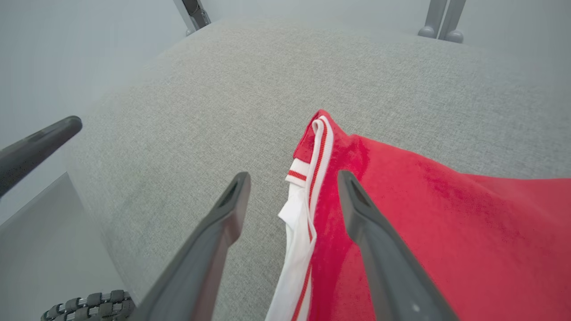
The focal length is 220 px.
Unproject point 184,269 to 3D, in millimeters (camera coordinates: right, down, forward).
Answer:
(-28, 31, 61)

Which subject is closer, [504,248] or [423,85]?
[504,248]

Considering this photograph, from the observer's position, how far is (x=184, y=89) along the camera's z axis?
34.6 cm

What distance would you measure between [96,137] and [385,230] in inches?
17.32

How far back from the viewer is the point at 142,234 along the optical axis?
0.747 feet

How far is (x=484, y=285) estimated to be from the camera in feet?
0.360

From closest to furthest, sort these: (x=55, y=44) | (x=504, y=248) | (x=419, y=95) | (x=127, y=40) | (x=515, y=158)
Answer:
(x=504, y=248) → (x=515, y=158) → (x=419, y=95) → (x=55, y=44) → (x=127, y=40)

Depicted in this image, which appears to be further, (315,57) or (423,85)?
(315,57)

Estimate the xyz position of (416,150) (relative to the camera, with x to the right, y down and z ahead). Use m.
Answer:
(0.117, -0.008, 0.195)

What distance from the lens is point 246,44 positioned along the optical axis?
0.392 m

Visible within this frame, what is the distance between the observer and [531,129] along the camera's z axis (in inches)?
7.27

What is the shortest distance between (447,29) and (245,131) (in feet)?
2.039

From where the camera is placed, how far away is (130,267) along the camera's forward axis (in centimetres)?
21.4

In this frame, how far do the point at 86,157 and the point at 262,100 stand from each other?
0.955ft

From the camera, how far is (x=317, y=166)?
0.141 metres

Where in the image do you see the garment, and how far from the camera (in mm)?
[424, 200], 141 mm

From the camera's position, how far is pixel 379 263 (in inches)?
2.49

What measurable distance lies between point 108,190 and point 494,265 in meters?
0.379
